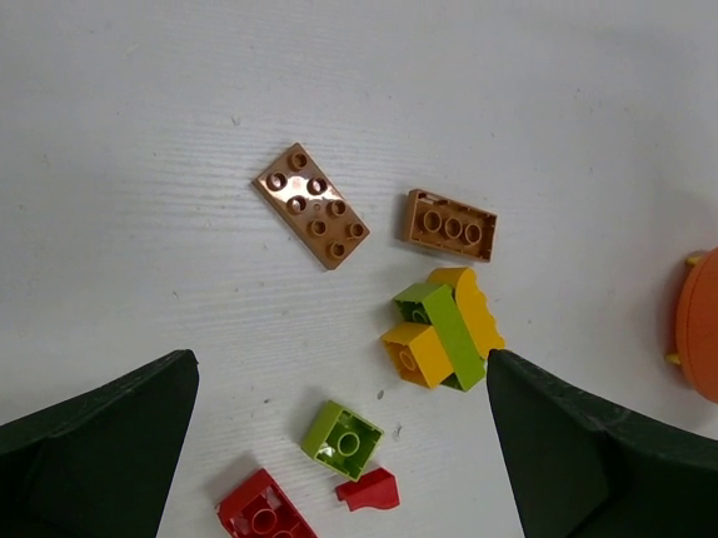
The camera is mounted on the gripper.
Q: Which horizontal direction in the frame leads the yellow lego near (413, 344) to the long red lego near (260, 518)?
A: left
Q: To bring the yellow lego near (413, 344) over to the long red lego near (260, 518), does the robot need to move it down or up in the image?
A: down
